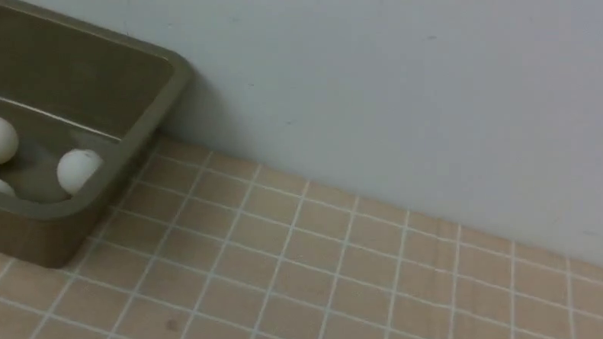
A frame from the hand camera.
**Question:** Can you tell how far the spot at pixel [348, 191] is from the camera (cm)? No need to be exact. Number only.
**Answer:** 64

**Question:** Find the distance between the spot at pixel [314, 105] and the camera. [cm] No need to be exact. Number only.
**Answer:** 60

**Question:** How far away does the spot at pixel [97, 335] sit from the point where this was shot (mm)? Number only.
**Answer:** 468

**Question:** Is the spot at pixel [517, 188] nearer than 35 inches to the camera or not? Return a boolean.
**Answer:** true

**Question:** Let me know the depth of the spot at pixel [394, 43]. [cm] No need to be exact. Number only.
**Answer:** 55

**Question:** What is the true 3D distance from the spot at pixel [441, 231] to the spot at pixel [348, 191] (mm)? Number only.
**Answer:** 90

